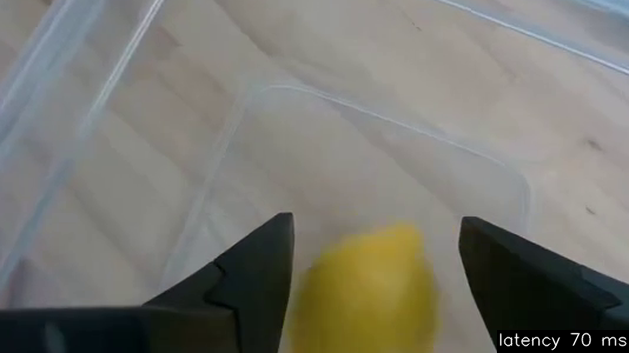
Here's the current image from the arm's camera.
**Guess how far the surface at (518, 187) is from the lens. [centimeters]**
15.0

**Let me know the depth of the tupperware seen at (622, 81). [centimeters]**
16.5

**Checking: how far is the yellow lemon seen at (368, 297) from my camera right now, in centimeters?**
12.9

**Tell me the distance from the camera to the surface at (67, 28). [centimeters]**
15.9

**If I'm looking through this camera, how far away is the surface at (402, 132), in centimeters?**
15.4

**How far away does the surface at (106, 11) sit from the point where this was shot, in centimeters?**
16.3

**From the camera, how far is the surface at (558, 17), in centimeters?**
17.2

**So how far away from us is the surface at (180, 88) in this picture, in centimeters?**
15.8

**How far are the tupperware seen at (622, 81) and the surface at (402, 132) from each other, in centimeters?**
10.9

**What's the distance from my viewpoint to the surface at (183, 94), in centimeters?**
15.8

